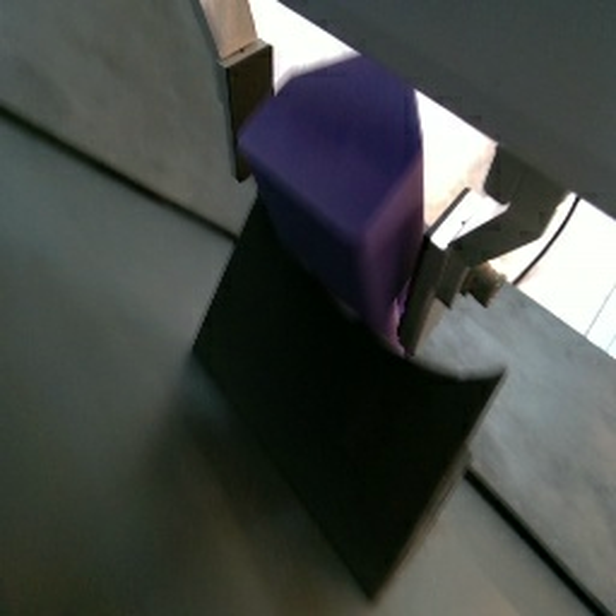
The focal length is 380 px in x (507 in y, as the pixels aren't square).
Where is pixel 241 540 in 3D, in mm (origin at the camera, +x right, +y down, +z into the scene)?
(-18, 53, 115)

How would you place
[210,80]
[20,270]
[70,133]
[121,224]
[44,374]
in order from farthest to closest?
[210,80] → [70,133] → [121,224] → [20,270] → [44,374]

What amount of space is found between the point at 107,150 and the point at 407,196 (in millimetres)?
312

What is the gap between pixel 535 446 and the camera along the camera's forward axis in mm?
329

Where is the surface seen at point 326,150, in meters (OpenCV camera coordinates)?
(0.007, -0.034, 0.107)

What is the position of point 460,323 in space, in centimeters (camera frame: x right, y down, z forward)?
(17.3, 1.1, 40.6)

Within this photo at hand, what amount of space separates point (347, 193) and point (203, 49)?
42.9 centimetres

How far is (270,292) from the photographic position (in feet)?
0.553

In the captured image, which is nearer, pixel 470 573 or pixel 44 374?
pixel 44 374

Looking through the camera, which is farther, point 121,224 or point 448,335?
point 448,335

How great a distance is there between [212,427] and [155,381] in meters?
0.027

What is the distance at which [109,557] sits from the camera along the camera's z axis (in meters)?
0.087

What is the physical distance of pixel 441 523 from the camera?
22.1 centimetres

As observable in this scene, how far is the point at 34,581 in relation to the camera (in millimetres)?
74

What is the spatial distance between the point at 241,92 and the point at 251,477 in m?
0.104

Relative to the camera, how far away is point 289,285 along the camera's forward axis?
164 mm

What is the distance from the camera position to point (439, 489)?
4.90 inches

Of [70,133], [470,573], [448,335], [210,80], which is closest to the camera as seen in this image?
[470,573]

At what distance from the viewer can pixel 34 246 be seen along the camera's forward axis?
0.169 m

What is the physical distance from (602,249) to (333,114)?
52.3 cm

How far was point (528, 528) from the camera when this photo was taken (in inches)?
11.61

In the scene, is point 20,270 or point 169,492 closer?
point 169,492

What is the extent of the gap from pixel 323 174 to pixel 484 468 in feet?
0.956
